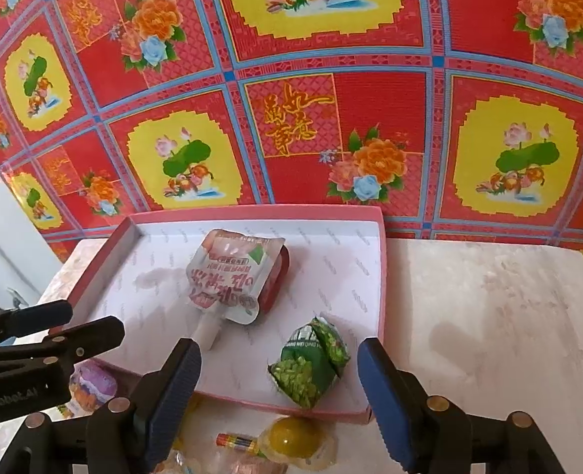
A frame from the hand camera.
Of the green pea packet at pixel (312,368) and the spot at pixel (168,172), the camera is farther from the spot at pixel (168,172).
The purple-lidded jelly cup at pixel (92,385) and the yellow jelly at pixel (295,438) sit about 16.4 cm from each other.
The Euclidean distance from the pink spouted drink pouch at pixel (235,278) to the green pea packet at pixel (312,368) measures 9.5 cm.
The camera is separated from the yellow jelly at pixel (295,438) by 14.2 cm.
